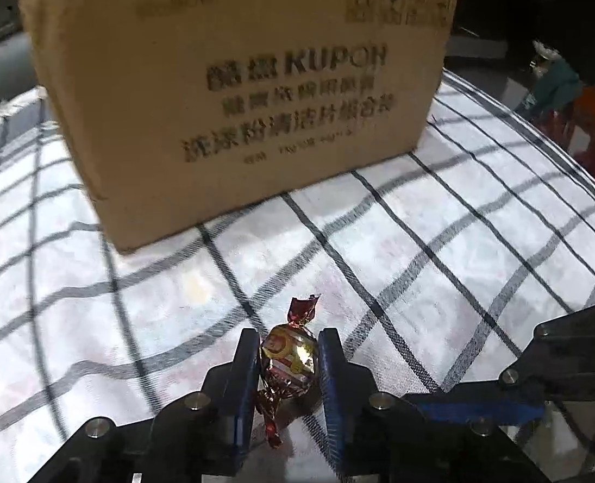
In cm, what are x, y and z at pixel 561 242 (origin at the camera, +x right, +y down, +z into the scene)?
(20.6, -0.1, 20.1)

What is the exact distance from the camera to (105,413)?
4.51 inches

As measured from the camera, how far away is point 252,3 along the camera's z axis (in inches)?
4.32

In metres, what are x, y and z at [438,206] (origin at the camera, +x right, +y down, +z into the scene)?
(0.096, -0.024, 0.214)

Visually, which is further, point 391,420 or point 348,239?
point 348,239

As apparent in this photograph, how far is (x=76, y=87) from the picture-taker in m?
0.096

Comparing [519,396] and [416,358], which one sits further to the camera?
[416,358]

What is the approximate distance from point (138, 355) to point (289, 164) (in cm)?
13.2

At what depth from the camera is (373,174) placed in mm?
231

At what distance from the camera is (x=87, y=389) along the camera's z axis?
0.120 metres

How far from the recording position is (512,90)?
1.494 meters

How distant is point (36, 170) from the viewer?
23.0 centimetres

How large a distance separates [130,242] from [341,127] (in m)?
0.138

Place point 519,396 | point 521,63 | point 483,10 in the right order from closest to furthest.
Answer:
point 519,396 → point 483,10 → point 521,63

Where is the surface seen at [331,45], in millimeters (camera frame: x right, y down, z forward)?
(17, -96, 144)

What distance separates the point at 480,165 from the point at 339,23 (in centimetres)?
18.3

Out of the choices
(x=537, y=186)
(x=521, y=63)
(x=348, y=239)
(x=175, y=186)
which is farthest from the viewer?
(x=521, y=63)

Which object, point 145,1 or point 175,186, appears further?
point 175,186

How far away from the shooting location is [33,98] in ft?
1.150

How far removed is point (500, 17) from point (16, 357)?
3785 millimetres

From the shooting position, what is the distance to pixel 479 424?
0.065 m

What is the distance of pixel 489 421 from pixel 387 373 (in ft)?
0.255

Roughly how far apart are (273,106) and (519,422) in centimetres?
17.7
